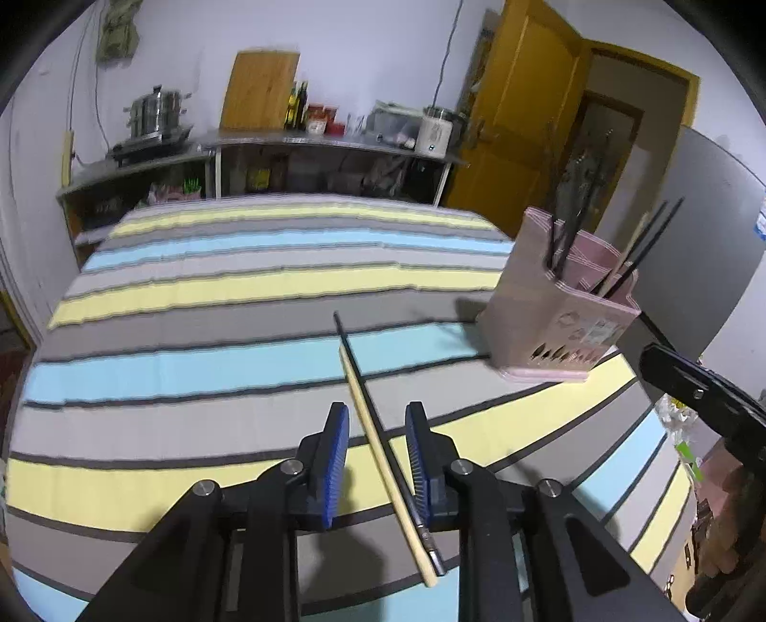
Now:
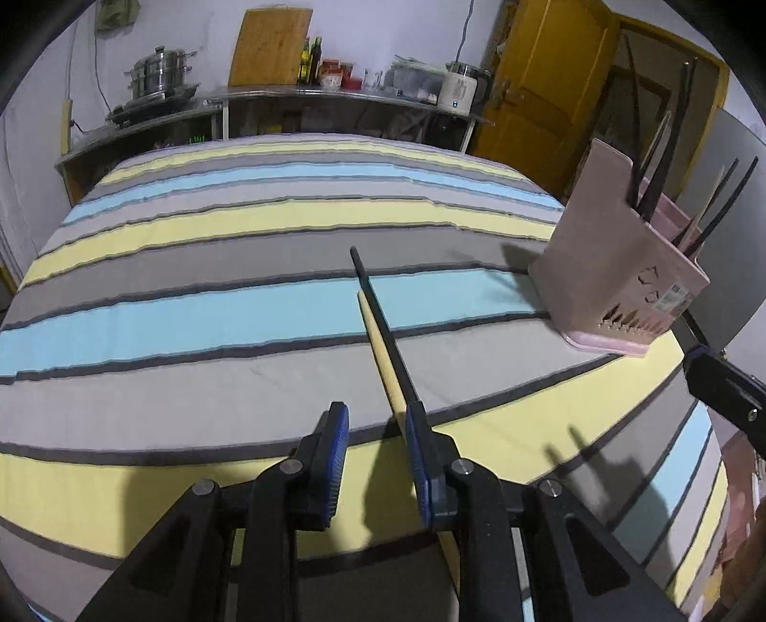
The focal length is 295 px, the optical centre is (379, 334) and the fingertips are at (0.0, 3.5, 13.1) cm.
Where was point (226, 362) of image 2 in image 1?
[251, 398]
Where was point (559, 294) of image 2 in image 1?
[499, 338]
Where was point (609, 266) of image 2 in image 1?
[532, 317]
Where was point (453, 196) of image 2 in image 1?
[418, 256]
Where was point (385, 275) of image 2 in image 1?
[359, 333]
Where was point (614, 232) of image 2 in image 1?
[537, 289]
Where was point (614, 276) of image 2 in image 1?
[538, 323]
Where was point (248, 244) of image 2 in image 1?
[256, 309]
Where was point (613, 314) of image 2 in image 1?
[542, 351]
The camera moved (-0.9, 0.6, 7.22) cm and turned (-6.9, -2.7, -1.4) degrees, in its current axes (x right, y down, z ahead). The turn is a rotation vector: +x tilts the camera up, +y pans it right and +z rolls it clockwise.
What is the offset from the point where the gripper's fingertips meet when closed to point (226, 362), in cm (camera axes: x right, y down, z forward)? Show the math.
Same point in image 1: (251, 398)
Lens distortion: significant, but it mostly cancels in the depth
With the camera's turn undone = (251, 398) rotated by (6.9, 2.7, 1.4) degrees = (268, 358)
Parallax in x = 268 - 226 = 42 px
Pixels from centre = 268 - 379 = -111 px
Depth = (focal length * move right - pixels from centre * move ahead) / parallax = (295 * (-0.9) - (-111) * 7.22) / 42 = (-265.5 - (-801.42)) / 42 = 535.92 / 42 = 12.8 cm
Right of the camera: about -7.4 cm
Down from the camera: about 1.4 cm
Offset = (right, down, depth) - fingertips = (-7.4, 1.4, 12.8) - (0.0, 3.5, 13.1) = (-7.4, -2.1, -0.3) cm
If I closed now, would that point be between the fingertips? no
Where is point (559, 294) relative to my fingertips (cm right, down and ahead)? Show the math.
Same point in image 1: (499, 338)
Lens distortion: too large to triangulate
Estimated depth: about 19.8 cm
Right of the camera: about 14.1 cm
Down from the camera: about -3.2 cm
Offset = (right, down, depth) - fingertips = (14.1, -3.2, 19.8) - (0.0, 3.5, 13.1) = (14.1, -6.7, 6.7) cm
If I closed now, would that point be between the fingertips? no
